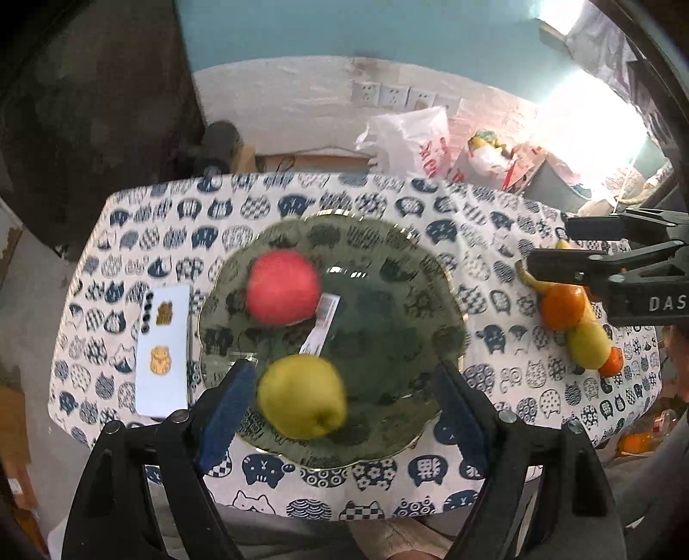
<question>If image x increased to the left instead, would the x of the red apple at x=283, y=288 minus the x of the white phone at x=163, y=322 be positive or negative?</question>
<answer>negative</answer>
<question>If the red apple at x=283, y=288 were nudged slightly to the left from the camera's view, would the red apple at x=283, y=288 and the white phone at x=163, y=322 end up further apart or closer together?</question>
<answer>closer together</answer>
